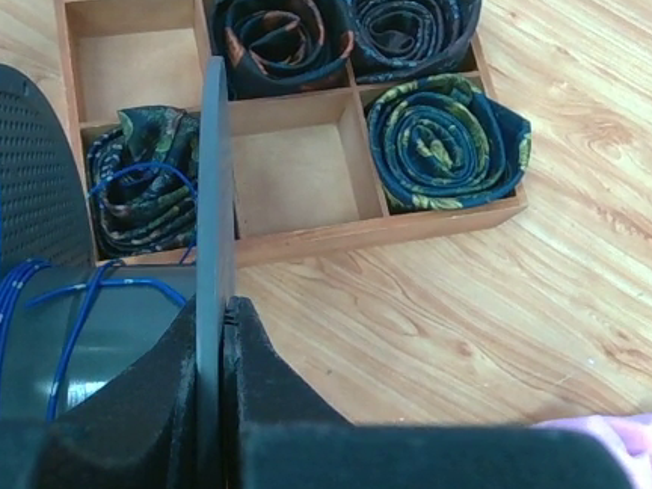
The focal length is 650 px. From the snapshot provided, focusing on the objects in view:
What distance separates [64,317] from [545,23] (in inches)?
17.55

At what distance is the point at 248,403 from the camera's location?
0.08 meters

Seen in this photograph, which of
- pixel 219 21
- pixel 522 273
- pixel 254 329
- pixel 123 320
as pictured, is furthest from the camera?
pixel 522 273

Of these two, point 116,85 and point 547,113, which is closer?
point 116,85

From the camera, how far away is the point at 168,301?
0.17m

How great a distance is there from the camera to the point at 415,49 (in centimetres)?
42.6

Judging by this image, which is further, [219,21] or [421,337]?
[421,337]

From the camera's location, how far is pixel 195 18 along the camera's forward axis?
42.7cm

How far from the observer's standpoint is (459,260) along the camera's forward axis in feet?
1.43

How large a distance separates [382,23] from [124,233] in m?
0.22

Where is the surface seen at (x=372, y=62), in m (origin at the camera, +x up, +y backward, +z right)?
(0.109, -0.390, 0.026)

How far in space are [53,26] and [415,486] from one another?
465 mm

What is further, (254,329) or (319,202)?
(319,202)

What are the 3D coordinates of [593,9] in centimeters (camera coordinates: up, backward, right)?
(17.7, -50.7, 19.9)

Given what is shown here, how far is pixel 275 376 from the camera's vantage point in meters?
0.10

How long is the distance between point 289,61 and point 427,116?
9.5 cm

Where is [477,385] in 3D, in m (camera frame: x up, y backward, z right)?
(-0.087, -0.418, 0.092)

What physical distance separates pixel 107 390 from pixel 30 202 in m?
0.11

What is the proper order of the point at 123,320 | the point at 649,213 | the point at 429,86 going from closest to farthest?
the point at 123,320
the point at 429,86
the point at 649,213

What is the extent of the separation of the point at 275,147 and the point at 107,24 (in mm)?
137

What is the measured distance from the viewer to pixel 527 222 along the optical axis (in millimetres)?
452

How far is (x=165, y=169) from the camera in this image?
1.136 ft

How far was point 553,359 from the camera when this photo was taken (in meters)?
0.43
